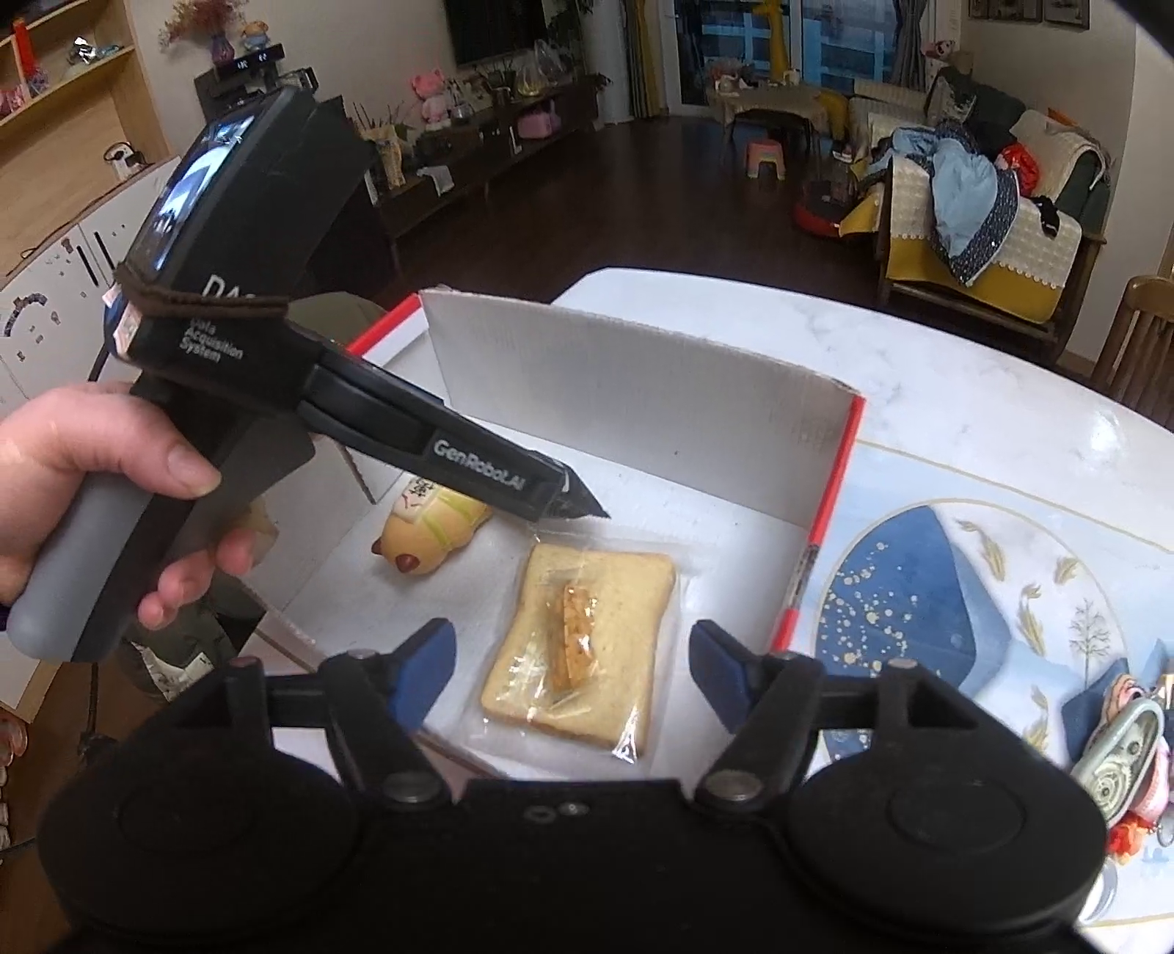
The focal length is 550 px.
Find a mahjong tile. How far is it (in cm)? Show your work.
Location: (434, 525)
Opposite edges: (394, 502), (458, 551)
Apparent size = √((458 − 394)² + (551 − 502)²) = 81 px
Physical size ≈ 4.7 cm
Distance = focal length × physical size / apparent size = 550 × 4.7 / 81 = 31.9 cm
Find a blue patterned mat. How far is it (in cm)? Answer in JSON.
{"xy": [990, 587], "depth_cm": 26.4}
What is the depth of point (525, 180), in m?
2.84
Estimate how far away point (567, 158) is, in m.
3.07
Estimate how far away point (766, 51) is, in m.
3.01
